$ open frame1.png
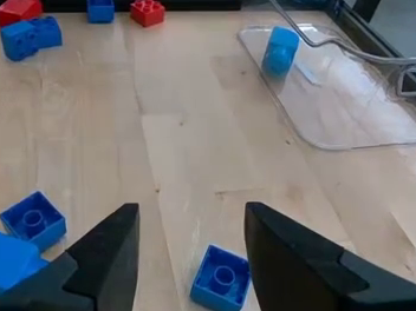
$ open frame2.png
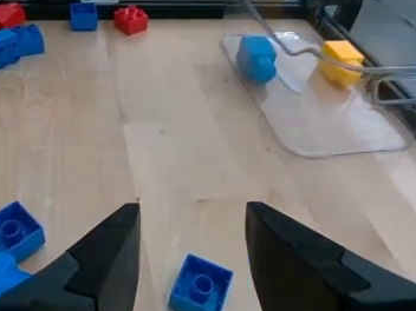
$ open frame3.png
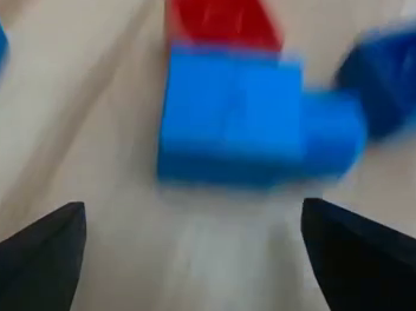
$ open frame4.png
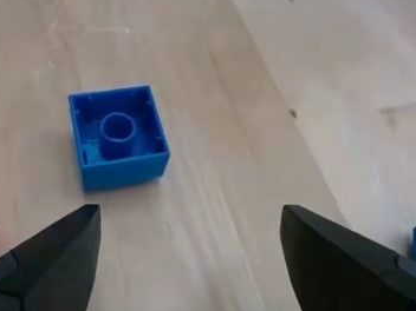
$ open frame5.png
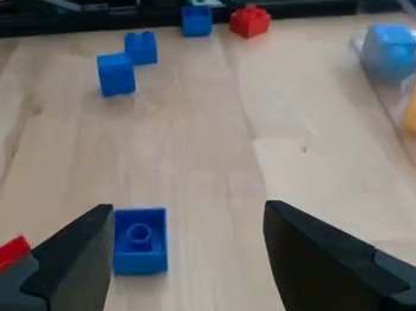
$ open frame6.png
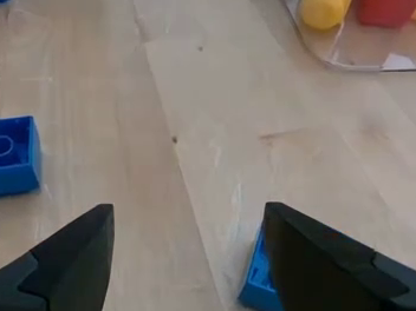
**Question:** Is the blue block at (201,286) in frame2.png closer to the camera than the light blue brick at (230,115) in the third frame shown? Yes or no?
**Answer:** no

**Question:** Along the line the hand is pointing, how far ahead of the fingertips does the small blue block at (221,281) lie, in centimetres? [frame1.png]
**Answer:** 10.6

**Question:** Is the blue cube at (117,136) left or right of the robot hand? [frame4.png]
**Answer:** left

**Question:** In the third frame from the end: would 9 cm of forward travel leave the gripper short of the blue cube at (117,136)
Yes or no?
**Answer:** no

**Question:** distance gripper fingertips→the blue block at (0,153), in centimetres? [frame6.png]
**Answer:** 11.7

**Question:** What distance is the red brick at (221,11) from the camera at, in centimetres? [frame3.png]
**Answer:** 13.1

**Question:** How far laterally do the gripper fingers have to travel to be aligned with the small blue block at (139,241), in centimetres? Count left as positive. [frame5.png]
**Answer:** 1.8

